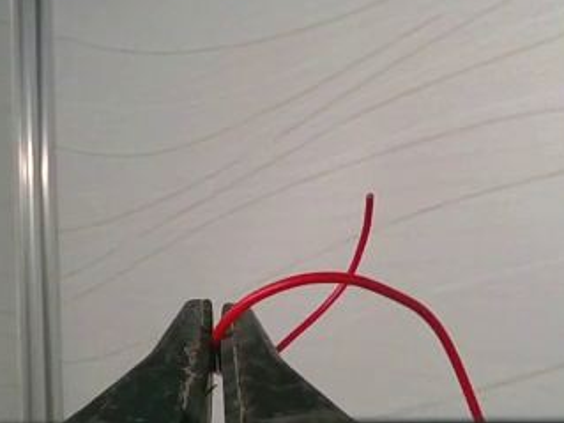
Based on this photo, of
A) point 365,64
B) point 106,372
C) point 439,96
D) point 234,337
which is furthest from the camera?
point 106,372

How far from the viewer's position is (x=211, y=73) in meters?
0.568

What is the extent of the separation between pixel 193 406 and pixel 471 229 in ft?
1.138

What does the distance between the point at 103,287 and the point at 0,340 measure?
0.438ft

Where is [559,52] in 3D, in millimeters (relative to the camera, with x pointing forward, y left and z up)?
(386, -148, 85)

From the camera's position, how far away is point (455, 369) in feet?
1.357

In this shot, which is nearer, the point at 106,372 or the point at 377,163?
the point at 377,163

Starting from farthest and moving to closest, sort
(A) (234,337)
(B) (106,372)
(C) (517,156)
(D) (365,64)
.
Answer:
(B) (106,372)
(D) (365,64)
(C) (517,156)
(A) (234,337)

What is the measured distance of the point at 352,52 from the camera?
0.475 metres

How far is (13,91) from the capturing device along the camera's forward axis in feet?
2.391

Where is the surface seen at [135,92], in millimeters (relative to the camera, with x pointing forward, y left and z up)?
(635, 136, 109)

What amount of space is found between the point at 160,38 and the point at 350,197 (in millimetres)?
256

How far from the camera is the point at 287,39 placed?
51.5 centimetres

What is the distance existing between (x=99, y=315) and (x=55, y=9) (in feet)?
1.103

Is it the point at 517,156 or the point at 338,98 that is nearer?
the point at 517,156

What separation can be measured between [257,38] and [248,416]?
47.7 cm

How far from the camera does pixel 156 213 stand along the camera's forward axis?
606 millimetres

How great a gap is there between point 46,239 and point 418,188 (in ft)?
1.421

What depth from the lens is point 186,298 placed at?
57.5cm

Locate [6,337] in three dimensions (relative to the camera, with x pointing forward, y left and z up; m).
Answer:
(0.690, 0.284, -0.129)

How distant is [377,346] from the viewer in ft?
1.483

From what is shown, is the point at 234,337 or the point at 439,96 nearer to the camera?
the point at 234,337

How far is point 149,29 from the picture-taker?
2.051ft
